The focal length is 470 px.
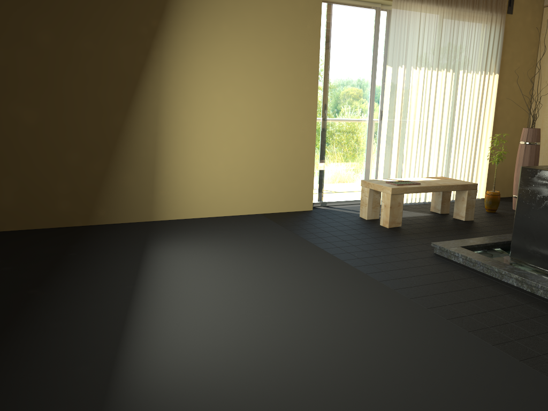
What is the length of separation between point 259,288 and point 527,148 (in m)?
4.08

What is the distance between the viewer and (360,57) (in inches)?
213

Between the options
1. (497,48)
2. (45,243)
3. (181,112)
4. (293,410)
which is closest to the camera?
(293,410)

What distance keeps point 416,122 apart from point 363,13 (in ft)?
4.60

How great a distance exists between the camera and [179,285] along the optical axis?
301 centimetres

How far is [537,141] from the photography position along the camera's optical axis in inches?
215

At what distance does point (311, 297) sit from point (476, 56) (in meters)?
4.40

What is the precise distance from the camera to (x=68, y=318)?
2.51 meters

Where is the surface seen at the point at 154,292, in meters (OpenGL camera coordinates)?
(-0.73, -0.57, -2.89)

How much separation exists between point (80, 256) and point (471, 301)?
2.72 m

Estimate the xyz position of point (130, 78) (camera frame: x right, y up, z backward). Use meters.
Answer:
(-1.30, 1.08, -4.30)

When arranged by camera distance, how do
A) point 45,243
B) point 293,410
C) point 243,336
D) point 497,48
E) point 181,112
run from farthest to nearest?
point 497,48 > point 181,112 > point 45,243 > point 243,336 > point 293,410

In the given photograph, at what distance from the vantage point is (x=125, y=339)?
2.31 meters

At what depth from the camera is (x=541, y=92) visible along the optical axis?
6265mm

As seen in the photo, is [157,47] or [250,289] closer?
[250,289]

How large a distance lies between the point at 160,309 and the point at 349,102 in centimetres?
363

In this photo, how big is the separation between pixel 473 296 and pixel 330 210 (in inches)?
98.6

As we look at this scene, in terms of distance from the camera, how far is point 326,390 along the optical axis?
76.1 inches

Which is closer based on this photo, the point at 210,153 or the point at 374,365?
the point at 374,365

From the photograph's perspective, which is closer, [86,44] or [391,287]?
[391,287]

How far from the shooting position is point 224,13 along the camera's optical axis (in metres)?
4.54

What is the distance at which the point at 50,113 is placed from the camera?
161 inches

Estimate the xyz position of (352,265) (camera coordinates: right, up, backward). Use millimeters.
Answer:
(578, -493, -3498)
